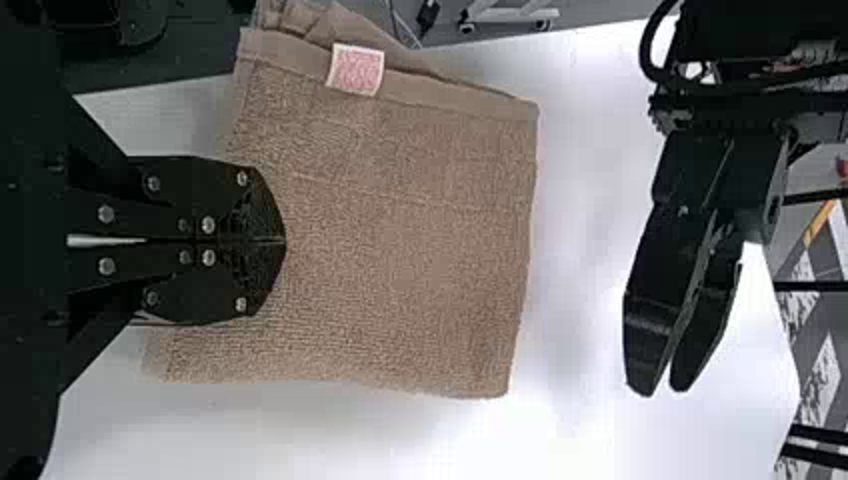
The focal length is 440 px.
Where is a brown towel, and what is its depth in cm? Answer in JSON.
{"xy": [399, 169], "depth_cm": 25.4}
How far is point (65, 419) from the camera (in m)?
0.166
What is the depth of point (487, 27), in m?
1.553
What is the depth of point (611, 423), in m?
0.373
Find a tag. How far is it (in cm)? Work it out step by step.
Pixel: (357, 67)
Opposite edges: (352, 93), (360, 48)
Size in pixels = sqrt((360 - 352)**2 + (93 - 48)**2) = 46 px
Real size ~ 2.5 cm
Depth = focal length * real size / size in pixels = 440 * 2.5 / 46 = 23.9 cm
